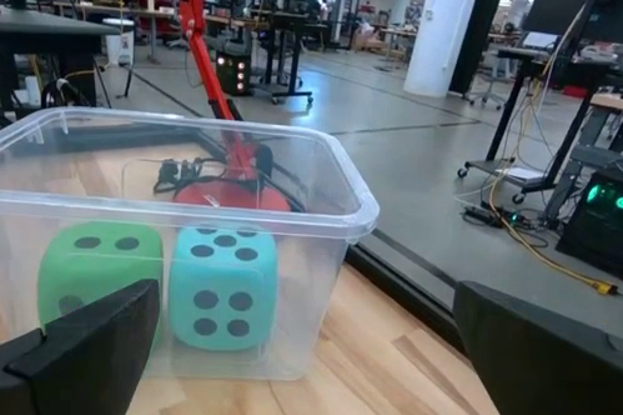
Suppose a light puff of air blows the cyan die at (224, 269) slightly toward the camera's left. Do the cyan die at (224, 269) and the green die at (101, 255) end up closer together or further apart?
A) closer together
B) further apart
A) closer together
If I exchange the positions of the cyan die at (224, 269) and the green die at (101, 255), which way does the cyan die at (224, 269) travel in this photo, right or left?
A) right
B) left
B) left
